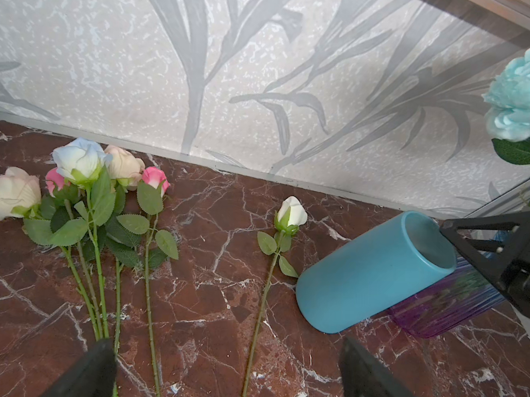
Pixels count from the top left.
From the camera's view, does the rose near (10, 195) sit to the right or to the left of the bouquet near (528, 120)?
left
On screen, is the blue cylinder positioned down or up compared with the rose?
down
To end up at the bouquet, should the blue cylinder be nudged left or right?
right
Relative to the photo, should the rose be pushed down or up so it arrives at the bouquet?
up
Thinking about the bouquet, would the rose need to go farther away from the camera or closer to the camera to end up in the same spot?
closer
